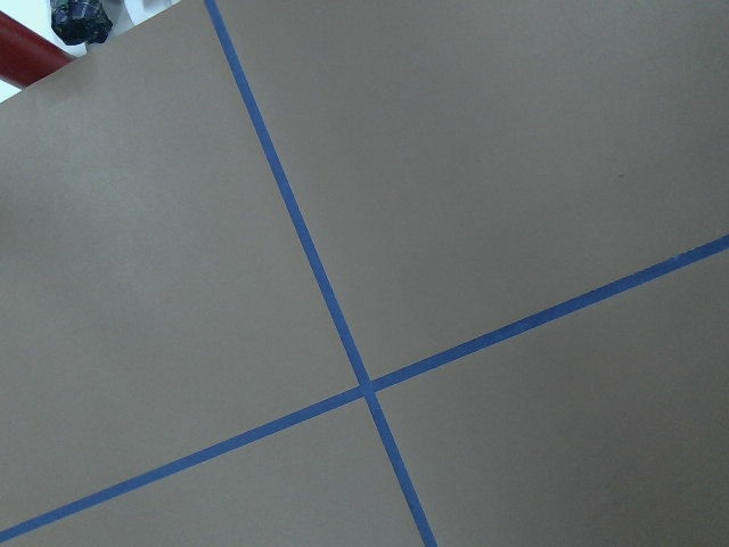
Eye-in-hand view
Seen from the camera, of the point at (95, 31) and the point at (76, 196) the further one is the point at (95, 31).
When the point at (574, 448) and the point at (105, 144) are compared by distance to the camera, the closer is the point at (574, 448).
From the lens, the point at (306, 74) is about 46.9 cm away.
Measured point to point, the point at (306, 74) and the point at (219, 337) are 24.7 cm apart.
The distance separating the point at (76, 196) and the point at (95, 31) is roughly 22.3 cm.
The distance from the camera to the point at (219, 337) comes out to 47.4 cm.
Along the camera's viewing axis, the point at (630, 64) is 42.2 cm out.
